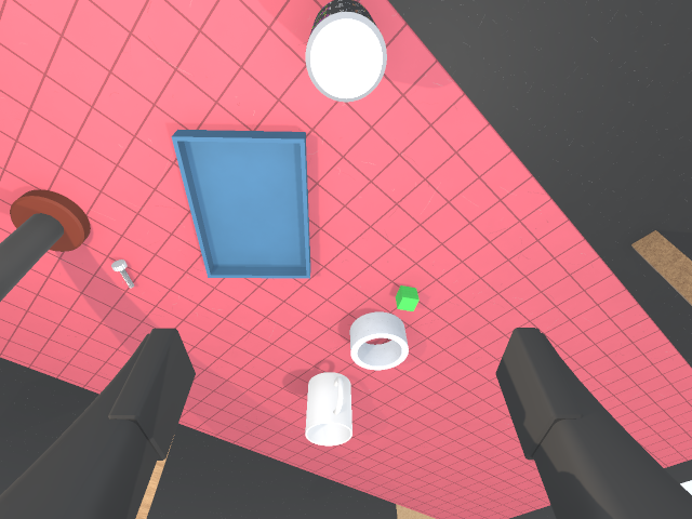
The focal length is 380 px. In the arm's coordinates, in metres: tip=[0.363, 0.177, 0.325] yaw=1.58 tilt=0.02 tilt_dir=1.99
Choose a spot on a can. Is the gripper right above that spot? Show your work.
Can: at (345, 52)
Where the gripper would land: (338, 74)
Gap right in the picture: about 0.006 m
Gap up in the picture: about 0.016 m
Picture right, in the arm's axes = (cos(yaw), sin(yaw)) = (cos(1.58), sin(1.58)) = (-0.009, 1.000)
Picture up, in the arm's axes = (-sin(yaw), cos(yaw)) = (-1.000, -0.009)
Move = gap right * picture right + gap up * picture up = 0.006 * (-0.009, 1.000) + 0.016 * (-1.000, -0.009) = (-0.016, 0.006) m
New position = tip + move = (0.363, 0.177) + (-0.016, 0.006) = (0.347, 0.183) m
Length of the move = sqrt((-0.016)^2 + 0.006^2) = 0.017 m
Lined up (within 0.02 m)? 0.017 < 0.02, so yes
